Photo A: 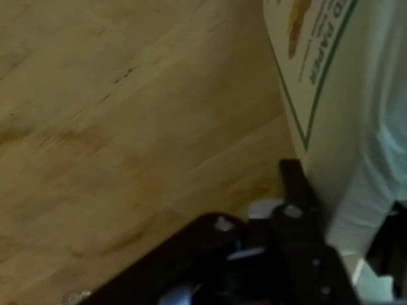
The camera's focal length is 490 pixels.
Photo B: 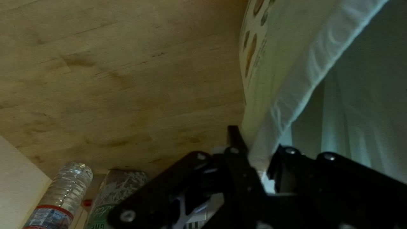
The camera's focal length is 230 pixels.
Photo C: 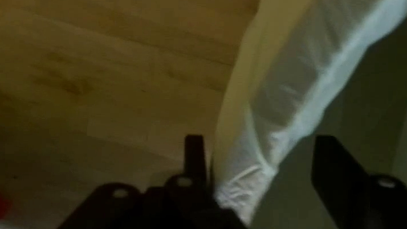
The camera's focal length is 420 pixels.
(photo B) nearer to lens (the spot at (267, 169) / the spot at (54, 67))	The spot at (267, 169).
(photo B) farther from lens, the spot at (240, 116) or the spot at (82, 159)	The spot at (82, 159).
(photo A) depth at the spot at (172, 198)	46cm.
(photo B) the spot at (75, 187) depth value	44cm.
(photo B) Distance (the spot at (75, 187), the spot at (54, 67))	23cm.
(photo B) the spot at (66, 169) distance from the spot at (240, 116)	35cm.
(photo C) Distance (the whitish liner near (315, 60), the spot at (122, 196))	6cm.
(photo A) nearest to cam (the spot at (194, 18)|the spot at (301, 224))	The spot at (301, 224).
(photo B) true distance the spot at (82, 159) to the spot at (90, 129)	9cm.
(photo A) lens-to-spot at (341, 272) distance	10cm.
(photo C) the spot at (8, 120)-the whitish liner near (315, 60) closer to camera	The whitish liner near (315, 60).
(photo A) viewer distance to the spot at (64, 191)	45cm.
